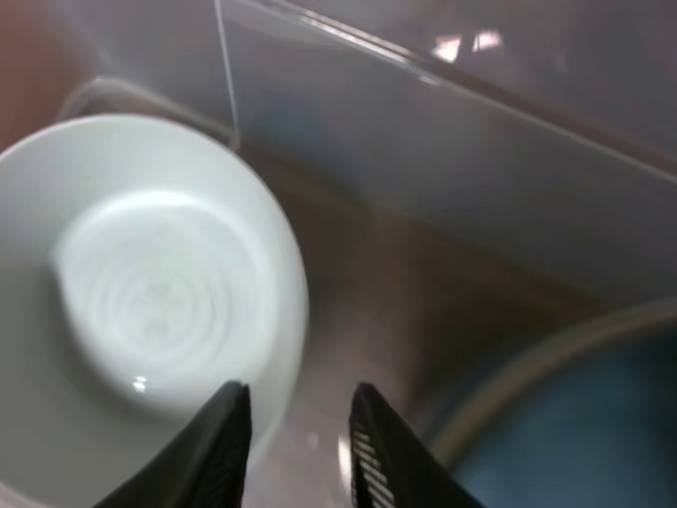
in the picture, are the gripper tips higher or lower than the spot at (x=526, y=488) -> The gripper tips are higher in the picture.
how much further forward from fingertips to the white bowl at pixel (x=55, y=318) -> 0.08 m ahead.
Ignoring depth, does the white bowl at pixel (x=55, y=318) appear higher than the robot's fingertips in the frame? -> Yes.
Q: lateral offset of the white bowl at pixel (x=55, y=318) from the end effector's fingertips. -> About 0.09 m to the left.
